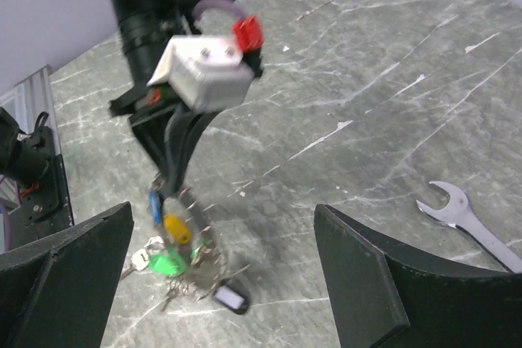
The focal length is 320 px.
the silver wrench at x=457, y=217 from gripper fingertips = 29.7 cm
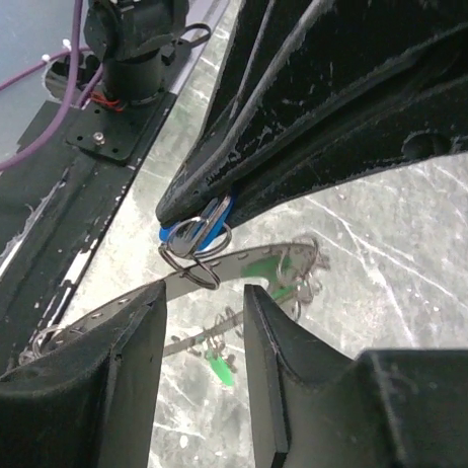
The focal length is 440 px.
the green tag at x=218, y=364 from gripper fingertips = 24.0 cm
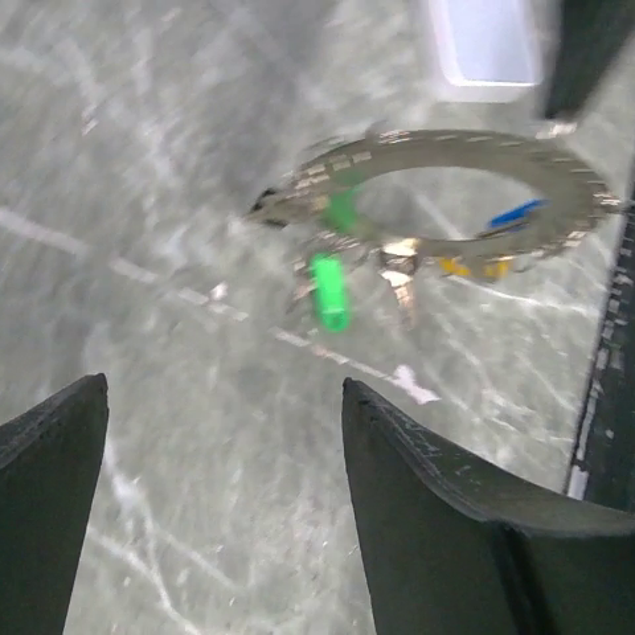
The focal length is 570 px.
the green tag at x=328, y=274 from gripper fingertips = 20.7 cm
